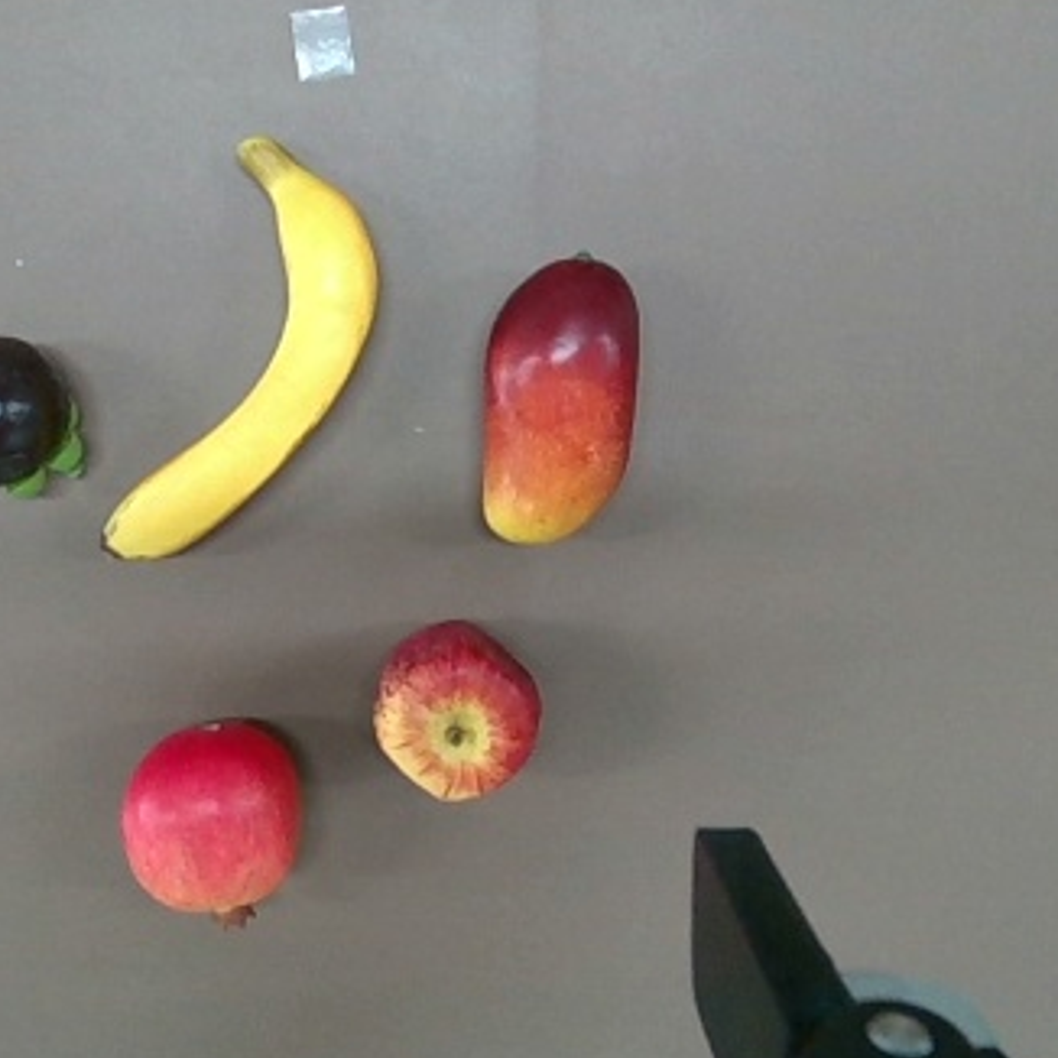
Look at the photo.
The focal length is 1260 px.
For this image, determine the depth of the apple.

51.4cm from the camera.

Determine the physical width of the apple.

Maybe 7.2cm.

What is the depth value of the banana?

Estimated at 52.3cm.

